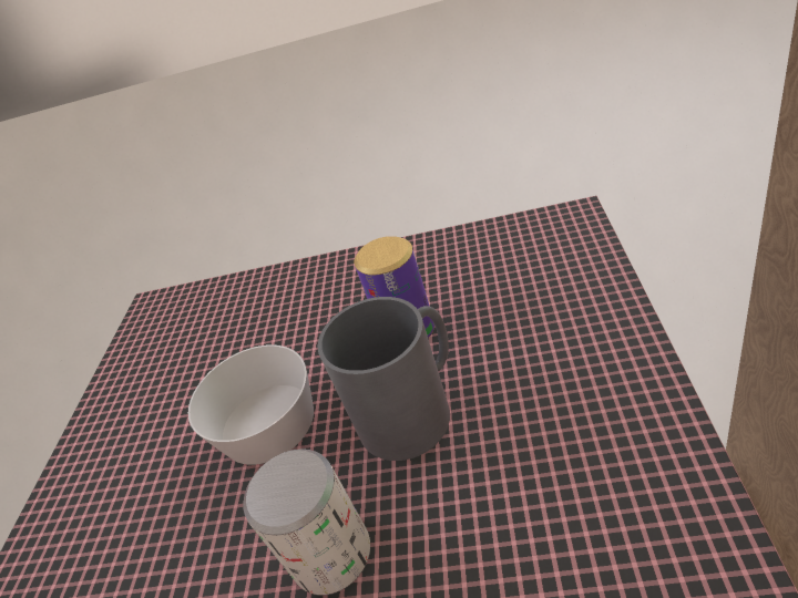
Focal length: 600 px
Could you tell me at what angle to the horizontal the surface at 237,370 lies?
78 degrees
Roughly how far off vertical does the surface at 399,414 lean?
0 degrees
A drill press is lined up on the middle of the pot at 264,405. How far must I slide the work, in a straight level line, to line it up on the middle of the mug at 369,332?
15.9 cm
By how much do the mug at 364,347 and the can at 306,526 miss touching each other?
6.5 cm
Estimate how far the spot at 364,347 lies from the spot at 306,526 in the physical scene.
21.2 cm
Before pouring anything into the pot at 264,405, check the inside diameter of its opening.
12.8 cm
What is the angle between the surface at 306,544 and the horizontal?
90 degrees
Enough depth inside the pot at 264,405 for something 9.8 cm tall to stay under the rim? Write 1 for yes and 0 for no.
0
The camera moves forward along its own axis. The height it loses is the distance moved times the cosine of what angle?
52 degrees
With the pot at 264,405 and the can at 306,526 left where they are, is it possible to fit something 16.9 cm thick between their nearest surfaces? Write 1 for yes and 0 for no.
0
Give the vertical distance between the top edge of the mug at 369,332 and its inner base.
12.4 cm
